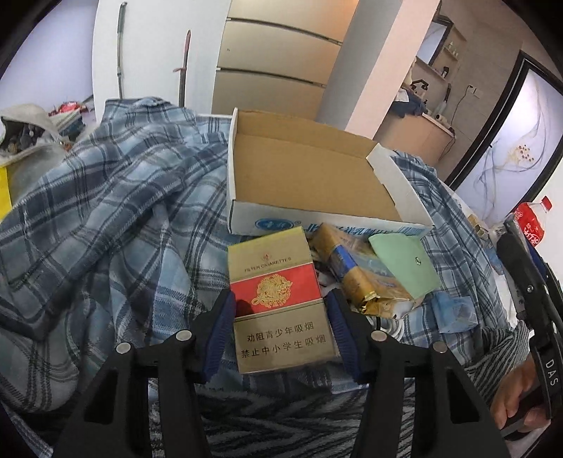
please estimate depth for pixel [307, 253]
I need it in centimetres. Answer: 13.6
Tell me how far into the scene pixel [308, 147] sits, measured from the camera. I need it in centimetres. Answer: 30.7
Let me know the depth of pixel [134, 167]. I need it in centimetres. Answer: 17.2
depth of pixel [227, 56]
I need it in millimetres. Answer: 651
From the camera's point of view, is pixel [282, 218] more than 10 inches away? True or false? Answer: False
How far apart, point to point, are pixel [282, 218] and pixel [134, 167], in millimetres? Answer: 158
